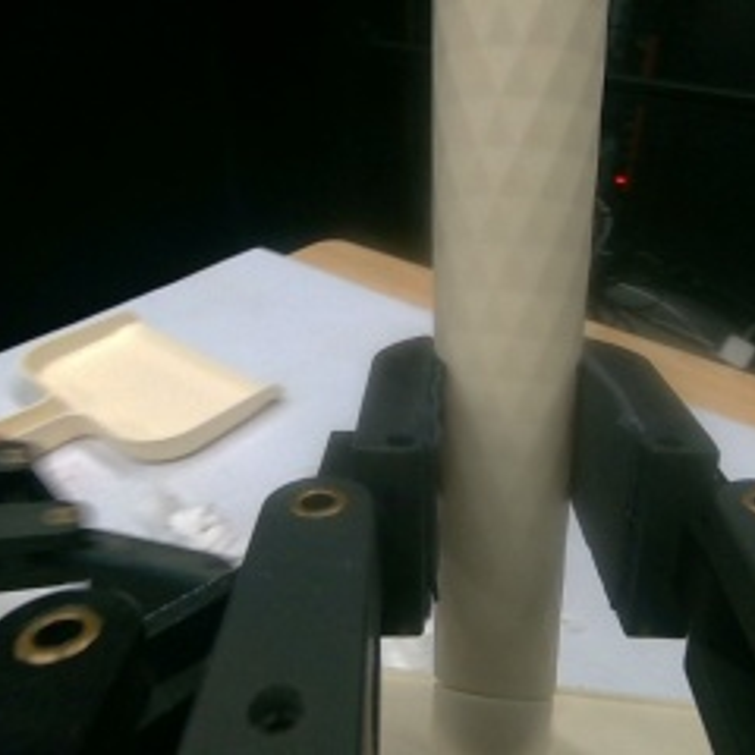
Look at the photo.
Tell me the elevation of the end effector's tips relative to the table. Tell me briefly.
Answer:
To bring its tips level with the table, the hand must descend 0.211 metres.
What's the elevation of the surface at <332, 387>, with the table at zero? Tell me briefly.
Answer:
Measured up from the table, the surface at <332, 387> is at 0.000 metres.
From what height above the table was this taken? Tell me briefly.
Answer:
The camera is 0.282 metres above the table.
